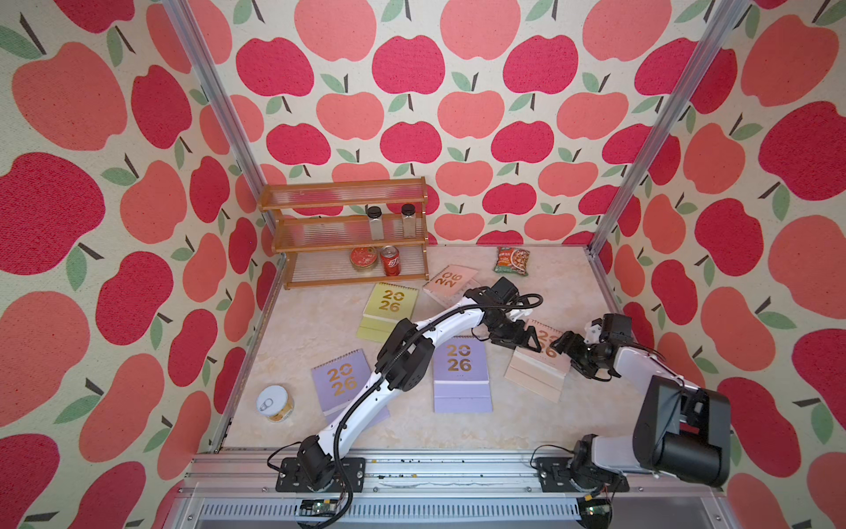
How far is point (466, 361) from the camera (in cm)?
90.9
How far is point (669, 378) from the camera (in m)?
0.489
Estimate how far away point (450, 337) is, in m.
0.707
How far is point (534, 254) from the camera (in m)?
1.204
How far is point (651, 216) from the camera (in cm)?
98.6
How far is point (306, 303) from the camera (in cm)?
107.6
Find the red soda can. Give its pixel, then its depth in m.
(390, 253), 1.047 m
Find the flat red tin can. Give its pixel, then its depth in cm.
(363, 258), 112.8 cm
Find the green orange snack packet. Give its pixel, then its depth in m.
(508, 260), 1.159 m
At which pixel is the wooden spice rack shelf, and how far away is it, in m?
(366, 232), 1.007 m
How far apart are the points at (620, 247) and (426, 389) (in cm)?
81.9
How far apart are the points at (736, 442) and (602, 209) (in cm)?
73.7
